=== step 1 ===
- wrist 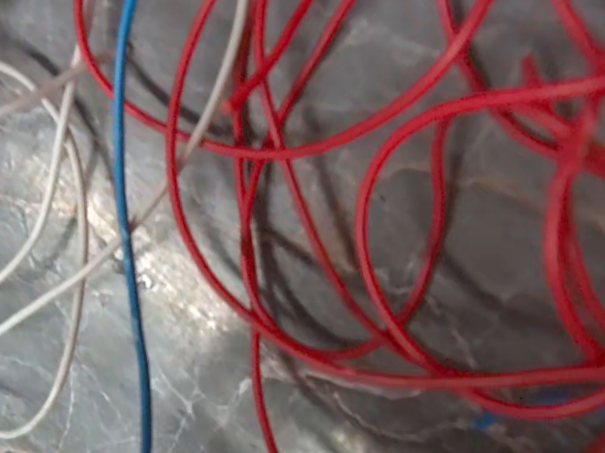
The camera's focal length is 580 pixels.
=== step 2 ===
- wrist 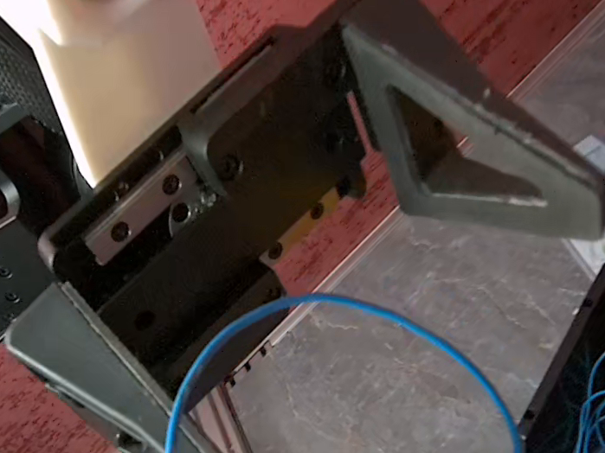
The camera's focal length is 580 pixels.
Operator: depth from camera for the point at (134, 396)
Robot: 13 centimeters
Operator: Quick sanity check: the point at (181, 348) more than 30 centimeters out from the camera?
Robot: no
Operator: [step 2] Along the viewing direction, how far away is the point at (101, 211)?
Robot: 16 centimeters
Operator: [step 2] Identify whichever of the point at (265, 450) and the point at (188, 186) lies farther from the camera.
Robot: the point at (265, 450)
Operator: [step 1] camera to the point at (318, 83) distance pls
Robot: 11 centimeters
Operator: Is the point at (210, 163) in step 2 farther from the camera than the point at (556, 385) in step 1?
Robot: yes
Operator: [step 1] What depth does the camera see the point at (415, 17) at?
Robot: 11 centimeters
